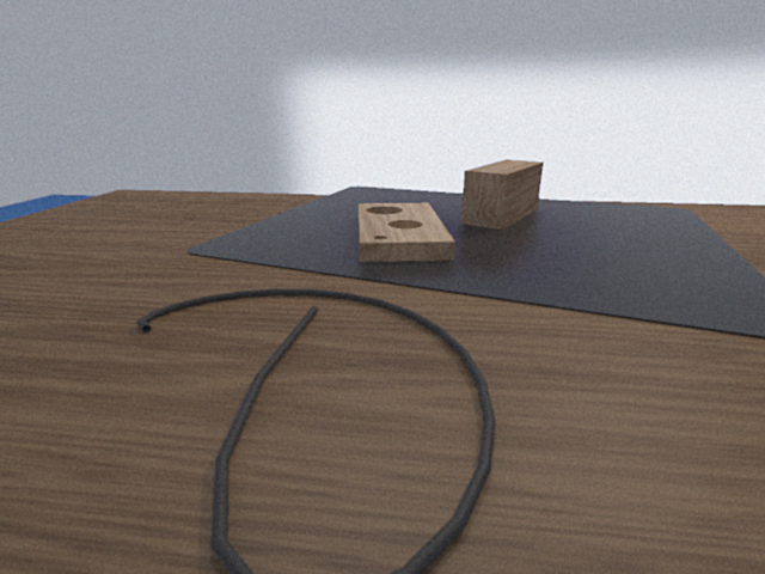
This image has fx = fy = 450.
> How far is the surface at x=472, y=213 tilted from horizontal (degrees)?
90°.
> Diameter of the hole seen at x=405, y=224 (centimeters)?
3 centimetres.
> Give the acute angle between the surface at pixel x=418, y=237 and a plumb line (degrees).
88°.
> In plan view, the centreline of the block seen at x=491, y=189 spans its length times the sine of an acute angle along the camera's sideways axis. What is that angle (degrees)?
35°.
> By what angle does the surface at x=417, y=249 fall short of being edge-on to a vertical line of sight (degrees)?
0°.
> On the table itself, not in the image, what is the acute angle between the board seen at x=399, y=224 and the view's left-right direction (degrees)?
87°.
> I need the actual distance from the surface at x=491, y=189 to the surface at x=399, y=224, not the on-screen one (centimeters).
8 centimetres.
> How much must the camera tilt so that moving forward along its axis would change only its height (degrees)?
67°.
